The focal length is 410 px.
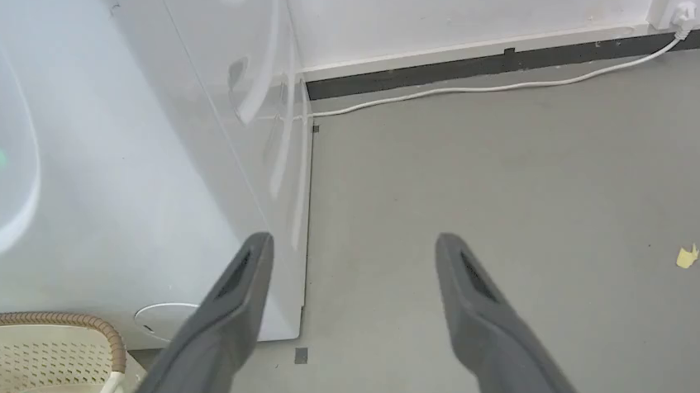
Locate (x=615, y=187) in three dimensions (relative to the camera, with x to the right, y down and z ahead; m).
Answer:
(0.407, -0.013, 0.629)

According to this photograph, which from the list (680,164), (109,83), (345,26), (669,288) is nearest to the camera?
(109,83)

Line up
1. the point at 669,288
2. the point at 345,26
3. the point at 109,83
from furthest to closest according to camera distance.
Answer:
the point at 345,26 → the point at 669,288 → the point at 109,83

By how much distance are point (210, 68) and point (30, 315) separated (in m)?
0.342

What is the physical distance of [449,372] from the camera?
0.474m

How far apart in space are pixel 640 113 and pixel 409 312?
1.819 ft

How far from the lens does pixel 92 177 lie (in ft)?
0.983

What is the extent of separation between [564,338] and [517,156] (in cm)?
32.4

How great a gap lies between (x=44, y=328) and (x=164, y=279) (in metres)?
0.175

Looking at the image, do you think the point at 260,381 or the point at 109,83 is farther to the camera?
the point at 260,381

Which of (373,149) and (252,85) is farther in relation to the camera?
(373,149)

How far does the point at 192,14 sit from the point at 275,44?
0.317 metres

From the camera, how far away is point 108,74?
248 millimetres

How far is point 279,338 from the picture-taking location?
1.614ft

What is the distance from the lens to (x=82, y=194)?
311 mm

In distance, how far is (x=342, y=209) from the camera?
0.682 m

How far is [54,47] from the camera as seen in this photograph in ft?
0.776

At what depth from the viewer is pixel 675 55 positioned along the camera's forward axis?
82.9 centimetres

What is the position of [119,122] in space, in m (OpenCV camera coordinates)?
(-0.149, -0.047, 0.269)

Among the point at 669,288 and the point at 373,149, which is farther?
the point at 373,149

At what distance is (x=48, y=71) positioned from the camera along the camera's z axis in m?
0.246

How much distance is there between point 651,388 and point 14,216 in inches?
26.41

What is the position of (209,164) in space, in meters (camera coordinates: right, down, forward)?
(-0.106, -0.024, 0.312)
